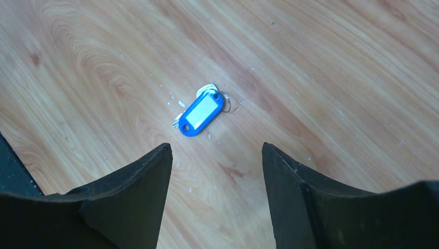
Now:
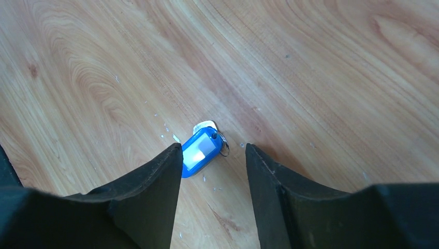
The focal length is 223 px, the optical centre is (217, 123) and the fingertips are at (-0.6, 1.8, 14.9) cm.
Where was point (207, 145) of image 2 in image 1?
[210, 105]
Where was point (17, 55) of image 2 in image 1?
[17, 45]
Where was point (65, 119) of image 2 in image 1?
[71, 101]
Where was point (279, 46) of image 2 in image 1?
[266, 15]
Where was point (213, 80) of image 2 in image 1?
[211, 49]
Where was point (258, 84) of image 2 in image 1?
[250, 48]
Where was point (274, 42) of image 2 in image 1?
[261, 12]
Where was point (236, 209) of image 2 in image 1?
[239, 158]
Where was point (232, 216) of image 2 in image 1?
[235, 165]
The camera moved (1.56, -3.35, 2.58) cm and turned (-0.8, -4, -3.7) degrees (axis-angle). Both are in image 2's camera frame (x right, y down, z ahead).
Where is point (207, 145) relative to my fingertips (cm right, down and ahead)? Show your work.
Match in image 1: (210, 105)
Lens distortion: small
Without the rotation = (210, 105) rotated by (0.8, 4, 3.7) degrees = (227, 102)
Disparity in y = 102 - 145 = -43 px
Pixels from centre = 102 - 123 = -21 px
Depth = (focal length * move down - pixels from centre * move ahead) / disparity = (223 * (-3.35) - (-21) * 2.58) / (-43) = (-747.05 - (-54.18)) / (-43) = -692.87 / (-43) = 16.1 cm
Right of the camera = (x - centre x) * depth / focal length = (207 - 217) * 16.1 / 223 = -0.7 cm
Down from the camera = (y - centre y) * depth / focal length = (145 - 123) * 16.1 / 223 = 1.6 cm
From the fingertips = (right, down, depth) - fingertips = (-0.7, 1.6, 16.1) - (-0.6, 1.8, 14.9) = (-0.1, -0.2, 1.2) cm
Between the fingers? maybe
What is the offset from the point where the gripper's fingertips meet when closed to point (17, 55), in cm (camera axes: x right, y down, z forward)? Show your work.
Match in image 1: (17, 45)
Lens distortion: small
Without the rotation = (17, 45) rotated by (0.8, 4, 3.7) degrees = (48, 34)
Disparity in x = 48 - 17 = 31 px
Pixels from centre = 48 - 217 = -169 px
Depth = (focal length * move right - pixels from centre * move ahead) / disparity = (223 * 1.56 - (-169) * 2.58) / 31 = (347.88 - (-436.02)) / 31 = 783.9 / 31 = 25.3 cm
Right of the camera: about -22.9 cm
Down from the camera: about -7.8 cm
From the fingertips = (right, down, depth) - fingertips = (-22.9, -7.8, 25.3) - (-0.6, 1.8, 14.9) = (-22.3, -9.6, 10.4) cm
Between the fingers? no
